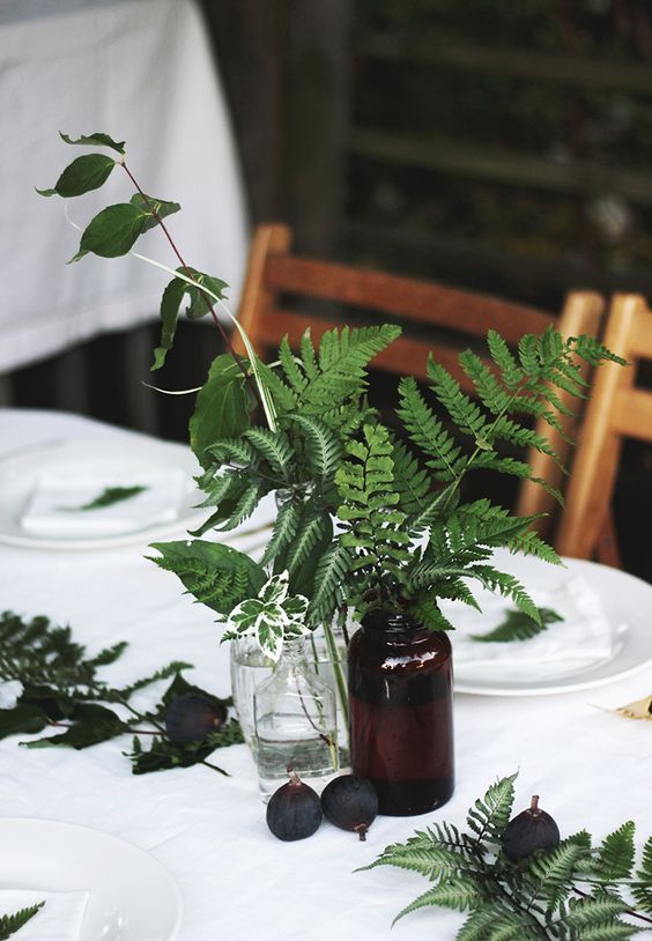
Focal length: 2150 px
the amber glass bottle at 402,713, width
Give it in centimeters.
7.4 cm
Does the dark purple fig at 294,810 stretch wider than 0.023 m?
yes
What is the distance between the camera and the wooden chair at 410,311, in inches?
97.9 in
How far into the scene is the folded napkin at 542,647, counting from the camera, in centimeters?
180.6 cm
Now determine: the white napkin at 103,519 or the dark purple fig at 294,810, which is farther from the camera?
the white napkin
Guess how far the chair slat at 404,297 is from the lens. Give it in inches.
97.6 in
